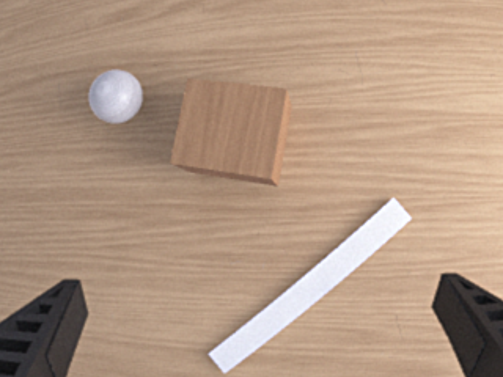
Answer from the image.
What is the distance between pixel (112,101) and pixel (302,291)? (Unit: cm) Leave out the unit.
19.7
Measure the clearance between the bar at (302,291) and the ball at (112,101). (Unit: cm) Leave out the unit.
17.7
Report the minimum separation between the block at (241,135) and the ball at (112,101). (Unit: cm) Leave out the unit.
4.3
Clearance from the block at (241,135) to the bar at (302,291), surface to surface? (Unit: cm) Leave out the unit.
6.2
